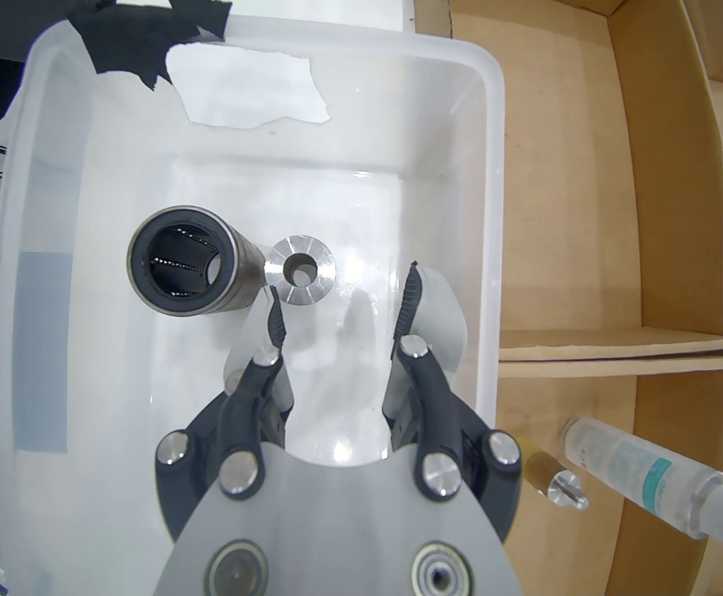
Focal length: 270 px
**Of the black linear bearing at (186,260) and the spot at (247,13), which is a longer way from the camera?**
The spot at (247,13)

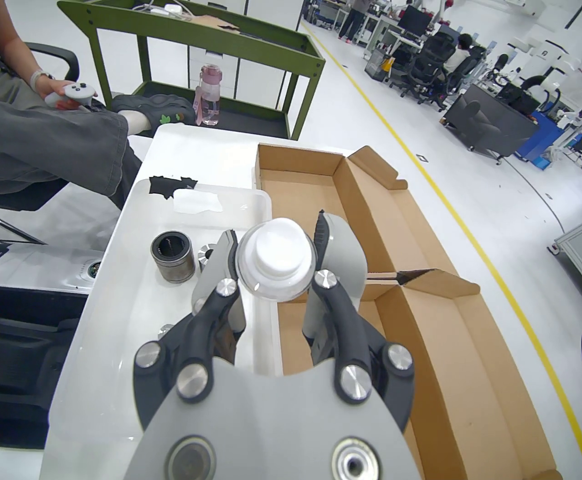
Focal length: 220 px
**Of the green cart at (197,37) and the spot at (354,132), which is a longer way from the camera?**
The spot at (354,132)

